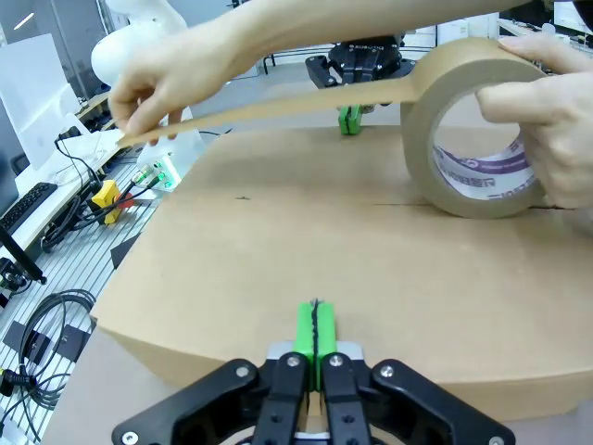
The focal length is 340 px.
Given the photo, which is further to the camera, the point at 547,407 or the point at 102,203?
the point at 102,203

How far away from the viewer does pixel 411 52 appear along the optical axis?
3.264 metres

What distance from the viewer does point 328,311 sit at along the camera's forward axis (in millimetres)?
148

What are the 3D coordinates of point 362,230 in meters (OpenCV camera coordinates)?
(0.043, 0.000, 0.215)

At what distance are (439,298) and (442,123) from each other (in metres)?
0.444

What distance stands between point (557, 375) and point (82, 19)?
3800 mm

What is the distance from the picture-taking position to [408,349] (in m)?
0.148

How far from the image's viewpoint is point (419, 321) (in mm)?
159

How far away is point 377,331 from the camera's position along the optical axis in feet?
0.529

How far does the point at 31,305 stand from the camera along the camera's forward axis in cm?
55.2

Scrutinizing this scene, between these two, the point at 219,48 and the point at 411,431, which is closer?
the point at 411,431

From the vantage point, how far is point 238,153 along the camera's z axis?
320 mm

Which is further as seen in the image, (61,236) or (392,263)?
(61,236)

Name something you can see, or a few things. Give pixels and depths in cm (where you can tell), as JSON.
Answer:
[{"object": "strip", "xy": [278, 106]}, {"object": "tape roll", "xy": [473, 130], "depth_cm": 28.8}]

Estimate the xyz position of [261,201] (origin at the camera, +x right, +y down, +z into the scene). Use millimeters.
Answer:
(-27, -23, 255)

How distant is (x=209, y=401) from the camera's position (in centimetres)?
8.8

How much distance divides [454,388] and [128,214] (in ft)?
2.513

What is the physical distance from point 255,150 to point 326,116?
315mm
